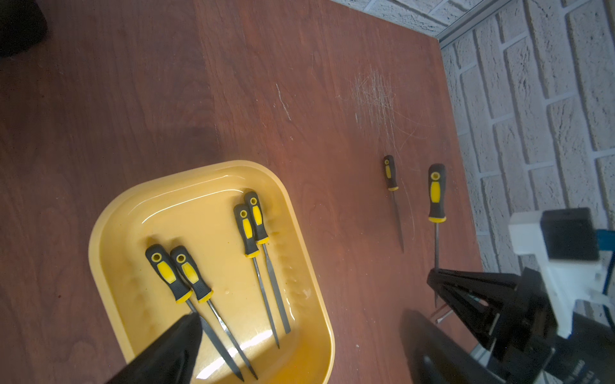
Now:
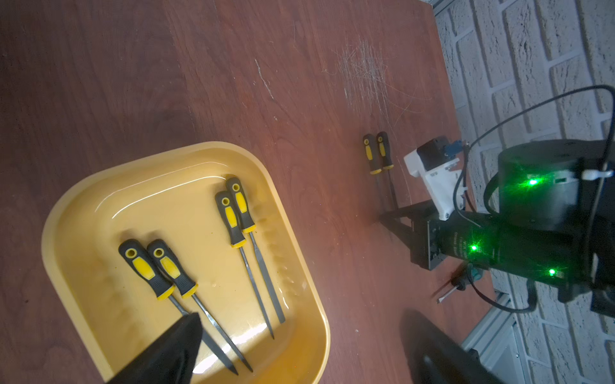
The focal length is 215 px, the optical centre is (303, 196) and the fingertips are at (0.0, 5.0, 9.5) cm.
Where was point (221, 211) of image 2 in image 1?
[238, 222]
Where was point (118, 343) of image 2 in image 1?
[142, 341]
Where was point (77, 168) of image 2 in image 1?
[114, 176]
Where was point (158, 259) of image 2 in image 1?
[180, 264]
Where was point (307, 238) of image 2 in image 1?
[315, 252]
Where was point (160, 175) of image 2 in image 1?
[187, 186]
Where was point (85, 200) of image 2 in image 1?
[123, 208]
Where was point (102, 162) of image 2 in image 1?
[135, 172]
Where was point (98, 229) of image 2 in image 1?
[128, 234]
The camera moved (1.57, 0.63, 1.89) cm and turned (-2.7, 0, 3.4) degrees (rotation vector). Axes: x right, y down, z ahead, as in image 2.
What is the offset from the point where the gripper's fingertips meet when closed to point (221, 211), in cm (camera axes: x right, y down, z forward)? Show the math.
In image 1: (238, 222)
Lens distortion: small
Corrected for the turn = (238, 222) rotated by (2.7, 0, -3.4) degrees = (240, 216)
Disparity in x = 240 - 221 = 19 px
Pixels from centre = 240 - 303 = -63 px
Depth = (focal length * move right - pixels from centre * move ahead) / disparity = (215 * 1.57 - (-63) * 1.89) / 19 = (337.55 - (-119.07)) / 19 = 456.62 / 19 = 24.0 cm
Right of the camera = (x - centre x) * depth / focal length = (221 - 303) * 24.0 / 215 = -9.2 cm
Down from the camera = (y - centre y) * depth / focal length = (211 - 196) * 24.0 / 215 = 1.7 cm
Offset = (right, down, depth) - fingertips = (-9.2, 1.7, 24.0) - (0.0, 5.0, 9.5) = (-9.2, -3.3, 14.5) cm
Would closing now pinch that exact spot? no
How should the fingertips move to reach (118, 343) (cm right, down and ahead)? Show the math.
In image 1: (142, 341)
Lens distortion: small
Corrected for the turn = (142, 341) rotated by (2.7, 0, -3.4) degrees = (155, 336)
Disparity in x = 155 - 118 = 37 px
Pixels from centre = 155 - 303 = -148 px
Depth = (focal length * move right - pixels from centre * move ahead) / disparity = (215 * 1.57 - (-148) * 1.89) / 37 = (337.55 - (-279.72)) / 37 = 617.27 / 37 = 16.7 cm
Right of the camera: about -14.4 cm
Down from the camera: about 10.8 cm
Offset = (right, down, depth) - fingertips = (-14.4, 10.8, 16.7) - (0.0, 5.0, 9.5) = (-14.4, 5.8, 7.2) cm
Would closing now pinch that exact spot? no
